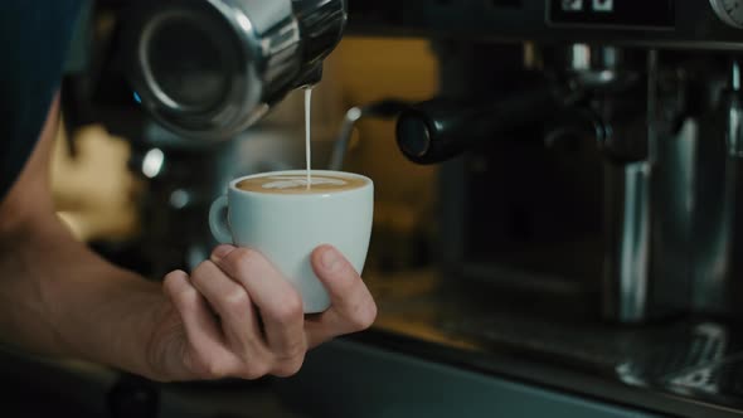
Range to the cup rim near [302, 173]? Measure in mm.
about 986 mm

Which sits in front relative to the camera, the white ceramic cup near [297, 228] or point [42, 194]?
the white ceramic cup near [297, 228]

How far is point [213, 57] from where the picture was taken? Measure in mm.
about 879 mm

